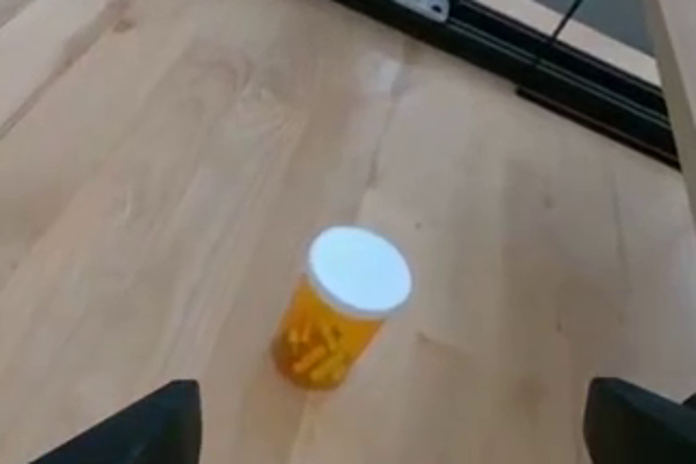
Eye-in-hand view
The white cap at x=356, y=267 less wide than 2.3 in?
yes

